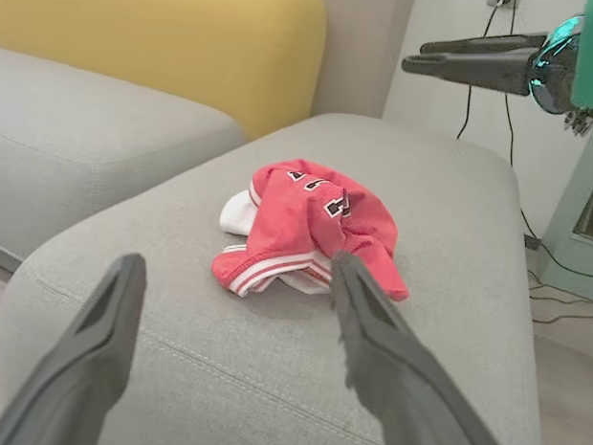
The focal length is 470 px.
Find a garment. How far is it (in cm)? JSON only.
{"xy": [322, 217], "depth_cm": 40.8}
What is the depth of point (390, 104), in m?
1.562
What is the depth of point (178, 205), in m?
0.609
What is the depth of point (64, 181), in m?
0.785
